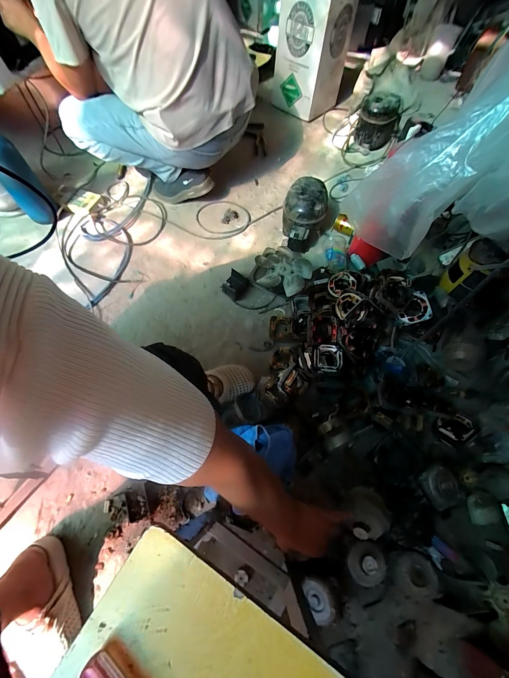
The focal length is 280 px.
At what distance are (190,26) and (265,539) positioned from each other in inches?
46.08

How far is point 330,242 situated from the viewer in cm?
95.3

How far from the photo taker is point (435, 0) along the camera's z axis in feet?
4.349

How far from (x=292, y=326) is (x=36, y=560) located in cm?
78.3

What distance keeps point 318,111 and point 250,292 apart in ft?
3.988

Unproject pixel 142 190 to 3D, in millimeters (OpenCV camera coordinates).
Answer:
(-457, -607, 1137)

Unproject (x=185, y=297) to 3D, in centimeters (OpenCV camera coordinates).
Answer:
(-22.3, -13.4, 90.2)

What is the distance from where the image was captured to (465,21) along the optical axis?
1497mm

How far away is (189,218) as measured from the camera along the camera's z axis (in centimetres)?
108.6

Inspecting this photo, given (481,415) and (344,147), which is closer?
(481,415)

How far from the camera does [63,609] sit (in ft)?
1.830

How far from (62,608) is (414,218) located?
0.965m

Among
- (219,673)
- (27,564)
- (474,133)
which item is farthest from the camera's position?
(27,564)

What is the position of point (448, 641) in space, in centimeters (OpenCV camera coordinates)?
(36.4, 56.8, 52.3)

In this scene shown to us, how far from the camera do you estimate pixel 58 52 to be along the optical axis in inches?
29.22

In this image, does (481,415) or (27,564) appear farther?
(481,415)

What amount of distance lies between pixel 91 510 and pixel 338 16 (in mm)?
1754

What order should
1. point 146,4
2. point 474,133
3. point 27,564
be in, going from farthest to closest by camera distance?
point 146,4
point 27,564
point 474,133

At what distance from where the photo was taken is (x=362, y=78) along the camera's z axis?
135.7 cm

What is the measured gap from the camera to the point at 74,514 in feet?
2.119

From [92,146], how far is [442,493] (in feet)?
4.602

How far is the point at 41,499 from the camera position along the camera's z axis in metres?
0.653

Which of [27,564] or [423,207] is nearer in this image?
[423,207]
